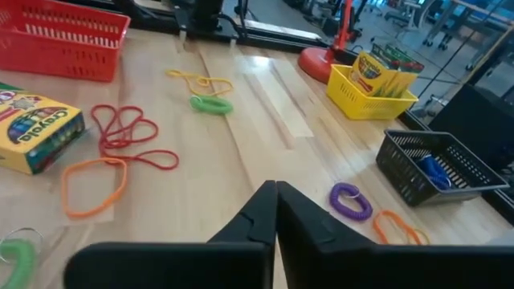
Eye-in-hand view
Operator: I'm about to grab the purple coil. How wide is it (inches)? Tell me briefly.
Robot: I'd estimate 2.1 in.
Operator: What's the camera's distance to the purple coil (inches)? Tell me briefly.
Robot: Roughly 12.7 in.
